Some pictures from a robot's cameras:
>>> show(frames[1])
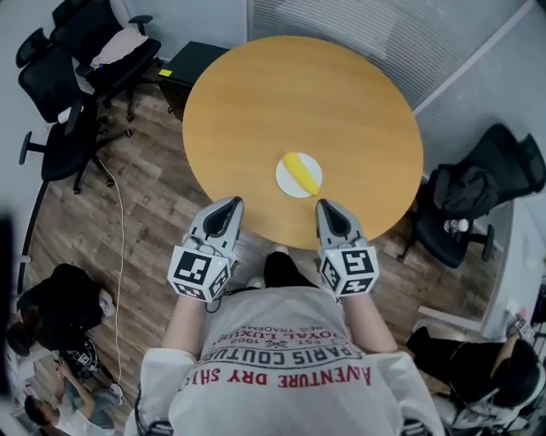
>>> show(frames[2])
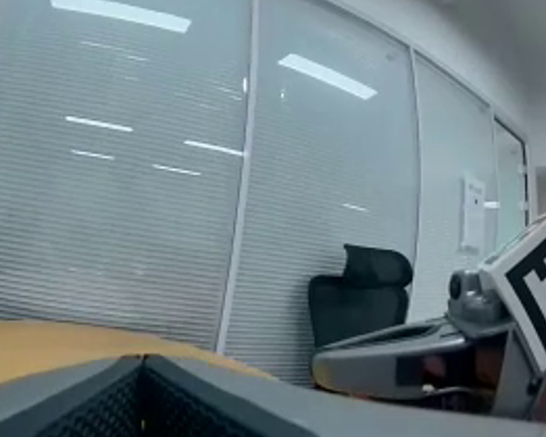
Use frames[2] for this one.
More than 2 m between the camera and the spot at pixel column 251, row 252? no
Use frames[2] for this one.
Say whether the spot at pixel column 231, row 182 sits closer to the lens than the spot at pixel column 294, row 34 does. yes
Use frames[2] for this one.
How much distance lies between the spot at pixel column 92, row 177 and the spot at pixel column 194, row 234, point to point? About 0.42 m.
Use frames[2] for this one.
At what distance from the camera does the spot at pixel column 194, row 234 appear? I'd say 1.11 m.
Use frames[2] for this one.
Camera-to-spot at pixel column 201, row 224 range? It's roughly 1.13 m from the lens.
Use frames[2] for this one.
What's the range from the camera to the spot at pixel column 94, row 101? Approximately 0.92 m.
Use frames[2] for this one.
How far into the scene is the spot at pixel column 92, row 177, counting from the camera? Close to 0.92 m.
